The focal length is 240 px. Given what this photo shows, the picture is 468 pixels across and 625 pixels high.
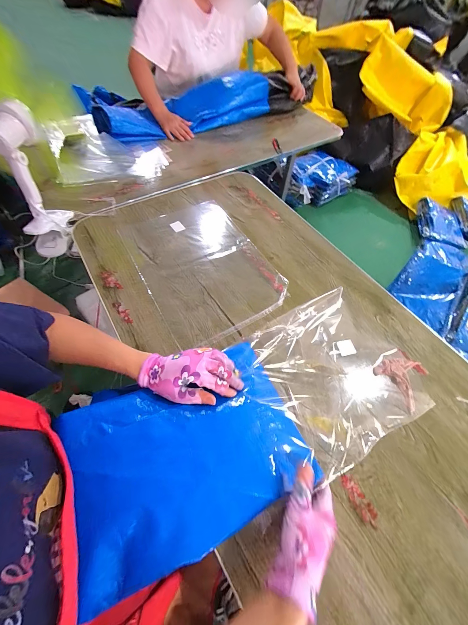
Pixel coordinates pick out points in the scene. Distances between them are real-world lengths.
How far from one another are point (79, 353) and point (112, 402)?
0.09 meters

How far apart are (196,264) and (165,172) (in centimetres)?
45.1

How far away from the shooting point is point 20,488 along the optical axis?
223 millimetres

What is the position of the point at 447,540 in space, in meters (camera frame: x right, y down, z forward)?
(0.317, 0.338, 0.361)

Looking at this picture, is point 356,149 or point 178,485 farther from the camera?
point 356,149

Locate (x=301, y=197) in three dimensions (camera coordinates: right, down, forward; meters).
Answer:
(0.387, -0.657, 1.395)

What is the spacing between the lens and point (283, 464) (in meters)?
0.33

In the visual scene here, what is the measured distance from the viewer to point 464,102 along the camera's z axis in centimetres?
155.9

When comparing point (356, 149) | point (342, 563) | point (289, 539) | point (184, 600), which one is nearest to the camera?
point (289, 539)

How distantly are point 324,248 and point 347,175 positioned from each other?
42.45 inches

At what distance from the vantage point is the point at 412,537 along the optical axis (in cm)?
36.1

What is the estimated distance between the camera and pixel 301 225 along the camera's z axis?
0.72 metres

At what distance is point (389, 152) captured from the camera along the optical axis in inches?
58.29

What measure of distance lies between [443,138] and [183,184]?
1800 millimetres

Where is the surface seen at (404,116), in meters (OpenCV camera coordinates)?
(1.138, -1.310, 1.630)

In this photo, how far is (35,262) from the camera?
1.16m

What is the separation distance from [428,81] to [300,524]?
230.3 centimetres

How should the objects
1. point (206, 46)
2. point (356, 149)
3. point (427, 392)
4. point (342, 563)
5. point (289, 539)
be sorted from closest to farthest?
1. point (289, 539)
2. point (342, 563)
3. point (427, 392)
4. point (206, 46)
5. point (356, 149)

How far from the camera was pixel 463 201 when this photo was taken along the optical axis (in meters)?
1.46

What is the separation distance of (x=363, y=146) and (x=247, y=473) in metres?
1.85

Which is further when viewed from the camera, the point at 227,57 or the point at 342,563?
the point at 227,57

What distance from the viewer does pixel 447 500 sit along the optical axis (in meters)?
0.39

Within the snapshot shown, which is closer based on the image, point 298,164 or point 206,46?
point 206,46
